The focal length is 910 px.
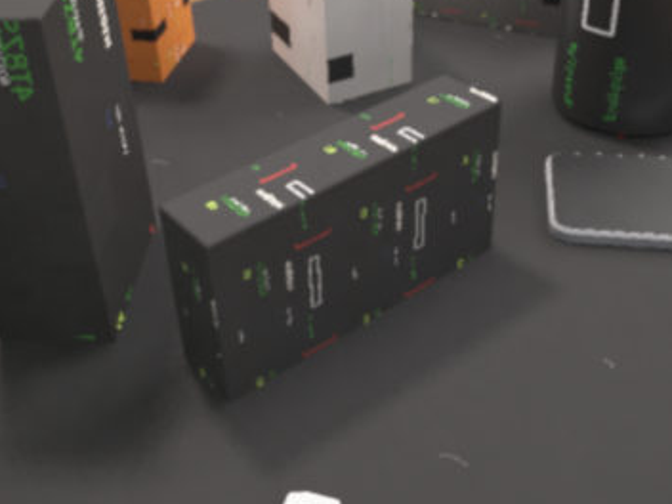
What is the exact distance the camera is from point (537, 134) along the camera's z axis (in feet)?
1.807

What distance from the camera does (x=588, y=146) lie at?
0.539 metres

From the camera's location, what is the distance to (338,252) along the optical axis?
0.391 meters

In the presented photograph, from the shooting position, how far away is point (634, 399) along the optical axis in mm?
391

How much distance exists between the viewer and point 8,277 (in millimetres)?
400

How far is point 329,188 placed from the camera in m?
0.367

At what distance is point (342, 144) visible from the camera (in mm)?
391

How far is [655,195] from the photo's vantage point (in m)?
0.486

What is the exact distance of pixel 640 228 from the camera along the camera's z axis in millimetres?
465
